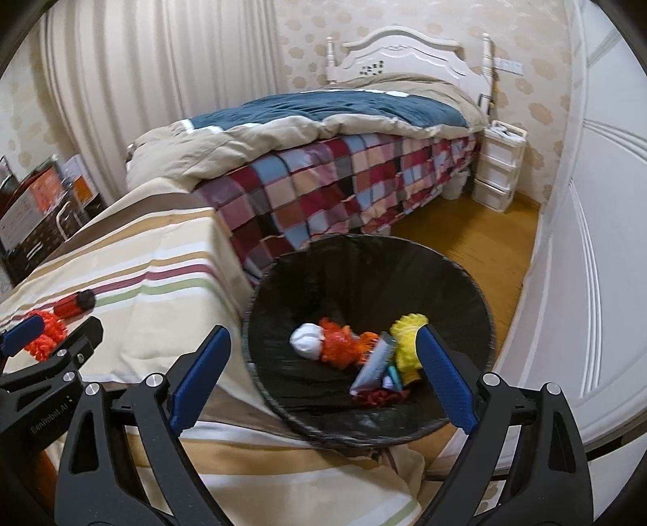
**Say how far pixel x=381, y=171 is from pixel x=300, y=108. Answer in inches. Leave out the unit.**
12.4

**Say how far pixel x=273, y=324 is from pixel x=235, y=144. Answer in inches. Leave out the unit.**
13.8

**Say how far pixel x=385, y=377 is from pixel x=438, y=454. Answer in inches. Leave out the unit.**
21.0

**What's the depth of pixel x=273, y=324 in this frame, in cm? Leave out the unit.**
29.6

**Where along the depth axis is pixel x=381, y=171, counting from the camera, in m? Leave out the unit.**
0.733

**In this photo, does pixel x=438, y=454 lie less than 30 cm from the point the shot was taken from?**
No

